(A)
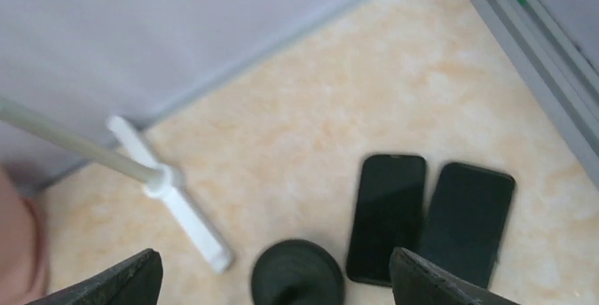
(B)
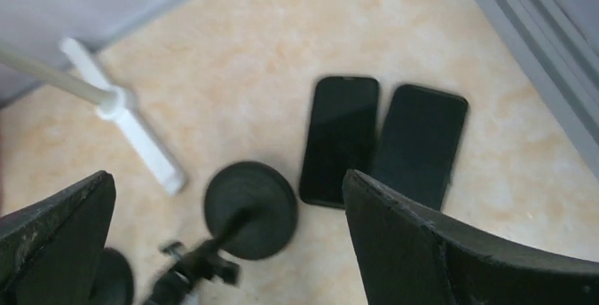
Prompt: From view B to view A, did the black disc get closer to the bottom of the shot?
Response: yes

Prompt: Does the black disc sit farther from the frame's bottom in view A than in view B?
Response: no

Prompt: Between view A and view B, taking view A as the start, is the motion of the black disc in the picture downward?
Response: no

